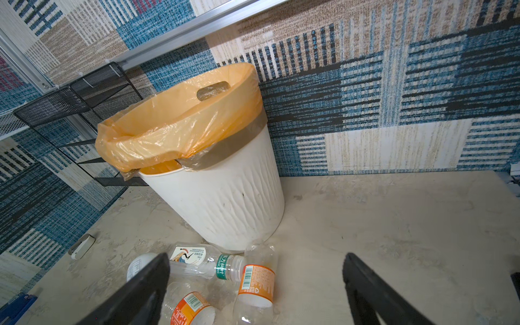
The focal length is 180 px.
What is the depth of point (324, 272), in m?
0.319
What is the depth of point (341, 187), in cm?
43.4
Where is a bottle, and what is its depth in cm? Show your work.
Pixel: (253, 304)
Endpoints: (240, 281), (274, 285)
Size in pixels = sqrt((274 - 240)^2 + (285 - 281)^2) = 34 px
Actual size ≈ 5.3 cm
Depth = focal length * actual size / size in pixels = 180 * 5.3 / 34 = 28.1 cm
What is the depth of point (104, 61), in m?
0.492
